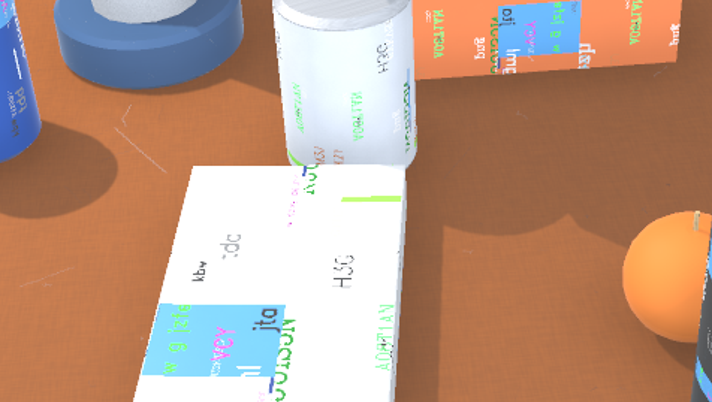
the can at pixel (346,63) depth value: 77.6 centimetres
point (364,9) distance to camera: 77.0 centimetres
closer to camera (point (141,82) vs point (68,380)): point (68,380)
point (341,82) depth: 78.3 centimetres
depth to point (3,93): 84.1 centimetres
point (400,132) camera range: 81.8 centimetres
